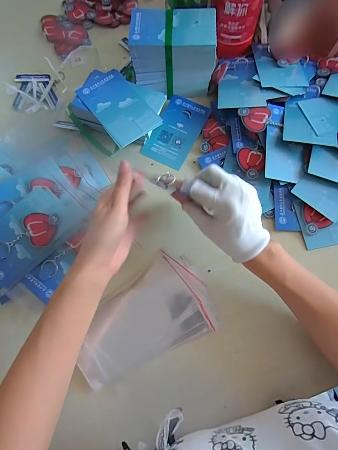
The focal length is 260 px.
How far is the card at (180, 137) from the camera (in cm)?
46.7
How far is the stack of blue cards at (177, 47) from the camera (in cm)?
45.1
